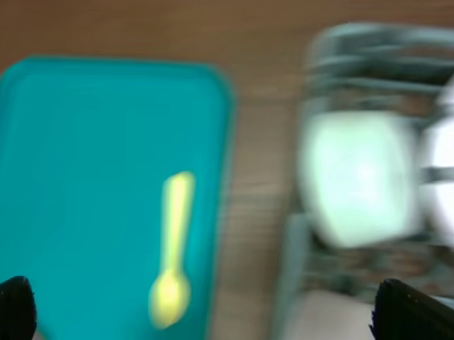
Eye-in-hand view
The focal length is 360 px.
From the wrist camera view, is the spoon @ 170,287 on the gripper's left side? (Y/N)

Y.

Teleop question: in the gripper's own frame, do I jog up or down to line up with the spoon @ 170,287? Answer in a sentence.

In gripper coordinates, the vertical direction toward the spoon @ 170,287 is down.

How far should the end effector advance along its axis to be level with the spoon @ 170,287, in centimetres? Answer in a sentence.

Along where the gripper points, the separation between its tips and the spoon @ 170,287 is 21.8 centimetres.

